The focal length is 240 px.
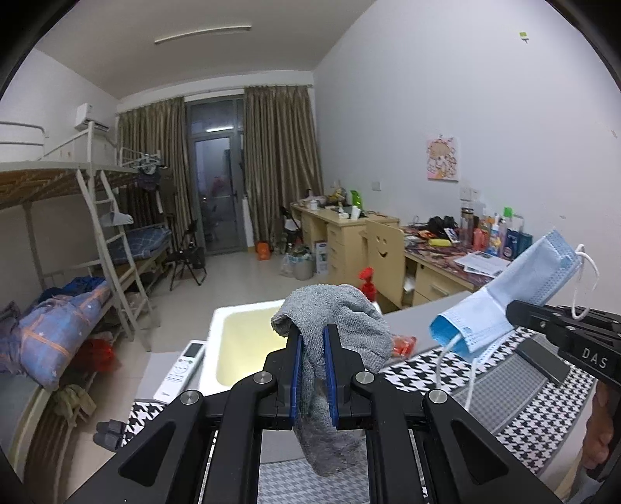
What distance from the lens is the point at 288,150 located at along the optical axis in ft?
11.201

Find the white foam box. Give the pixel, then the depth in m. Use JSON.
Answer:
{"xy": [232, 341], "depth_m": 0.317}

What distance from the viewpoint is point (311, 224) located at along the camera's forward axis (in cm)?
269.0

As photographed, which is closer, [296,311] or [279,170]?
[296,311]

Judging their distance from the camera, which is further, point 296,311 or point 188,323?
point 188,323

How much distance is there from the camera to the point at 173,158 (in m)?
2.900

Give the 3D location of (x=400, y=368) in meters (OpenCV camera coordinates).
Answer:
(0.168, 0.188, 0.406)

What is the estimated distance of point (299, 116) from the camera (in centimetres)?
326.1

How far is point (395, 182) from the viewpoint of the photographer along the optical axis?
6.314 feet

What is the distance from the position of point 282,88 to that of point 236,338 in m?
4.066

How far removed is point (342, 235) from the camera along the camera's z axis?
1863 millimetres

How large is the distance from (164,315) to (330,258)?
1.743m

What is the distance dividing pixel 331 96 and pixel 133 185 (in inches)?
128.65

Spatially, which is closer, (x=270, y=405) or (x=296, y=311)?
(x=270, y=405)

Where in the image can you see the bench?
(516,403)

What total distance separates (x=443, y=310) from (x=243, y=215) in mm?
3559

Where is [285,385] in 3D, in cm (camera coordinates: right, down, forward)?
(-0.9, 4.0, 7.6)

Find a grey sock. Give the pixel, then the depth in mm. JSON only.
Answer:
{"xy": [362, 328], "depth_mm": 134}

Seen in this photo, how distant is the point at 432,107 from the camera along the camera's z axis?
1.246m

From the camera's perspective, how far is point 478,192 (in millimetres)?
1119
